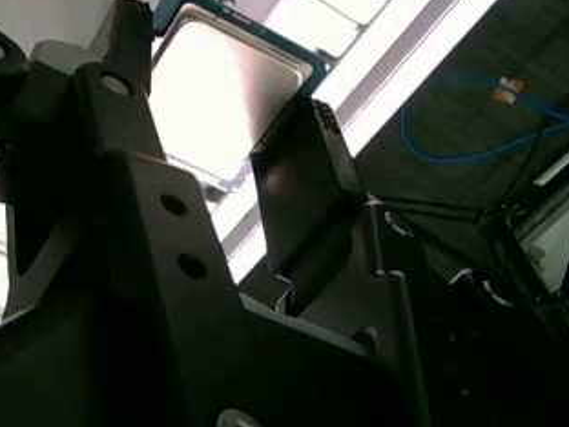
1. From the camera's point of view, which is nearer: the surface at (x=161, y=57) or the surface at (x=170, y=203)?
Looks like the surface at (x=170, y=203).
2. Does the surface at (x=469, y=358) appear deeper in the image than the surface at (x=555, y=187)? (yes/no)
no
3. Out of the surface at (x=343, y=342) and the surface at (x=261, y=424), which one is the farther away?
I'd go with the surface at (x=343, y=342).
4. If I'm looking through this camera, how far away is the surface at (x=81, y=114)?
Roughly 10.0 centimeters.
